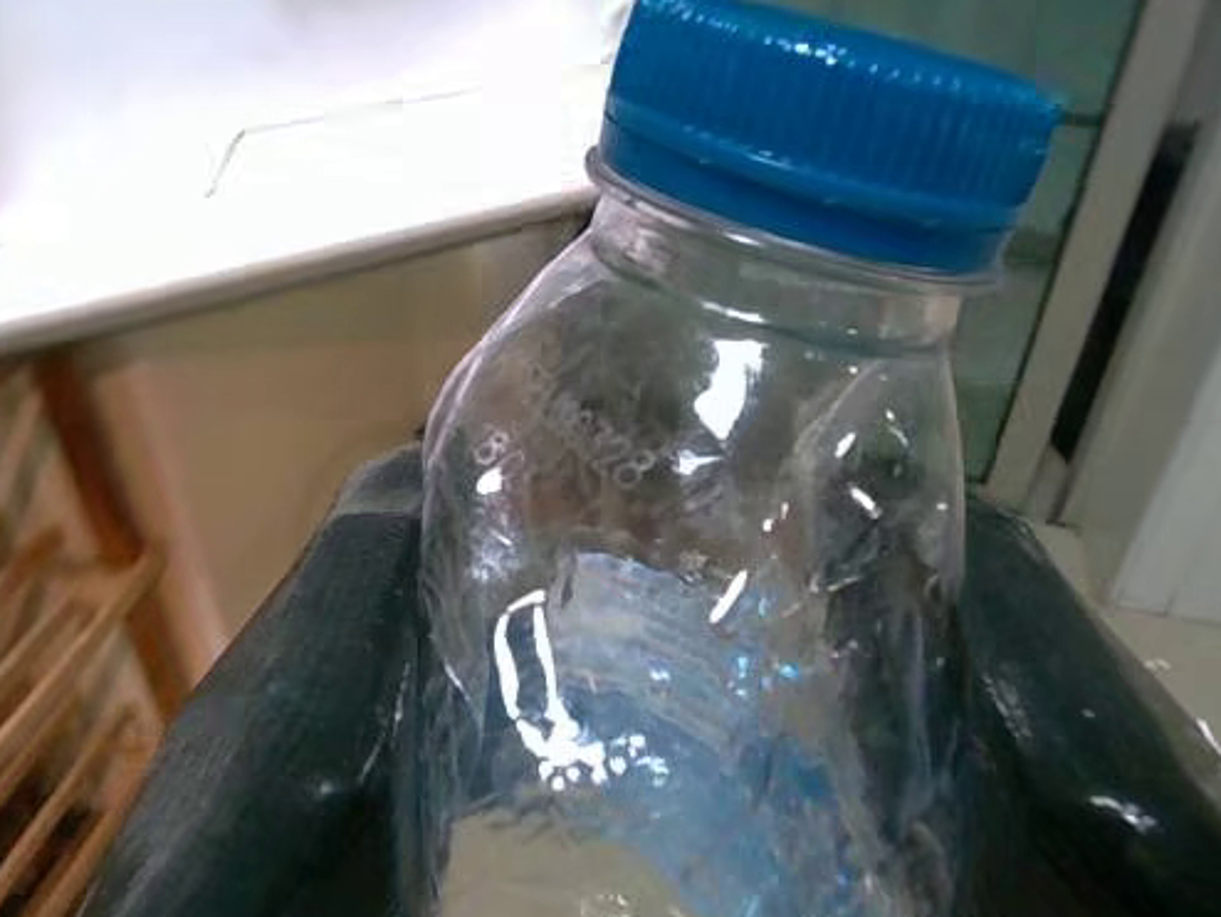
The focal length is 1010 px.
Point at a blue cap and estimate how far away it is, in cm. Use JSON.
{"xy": [829, 124], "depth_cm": 6.2}
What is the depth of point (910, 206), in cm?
6.2
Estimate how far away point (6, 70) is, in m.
0.386
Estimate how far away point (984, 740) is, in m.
0.064
